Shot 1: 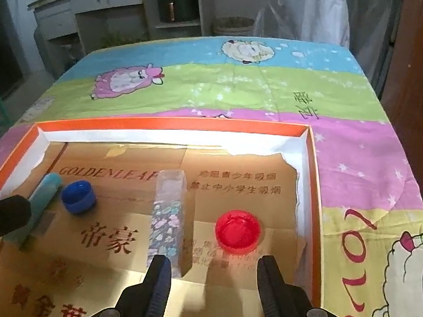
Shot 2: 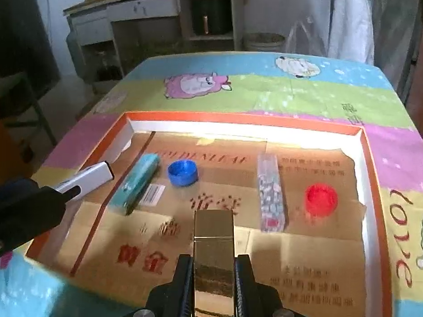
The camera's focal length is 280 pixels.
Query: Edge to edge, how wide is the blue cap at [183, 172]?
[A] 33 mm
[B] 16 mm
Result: [A] 33 mm
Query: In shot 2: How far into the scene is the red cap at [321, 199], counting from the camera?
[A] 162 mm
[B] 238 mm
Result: [B] 238 mm
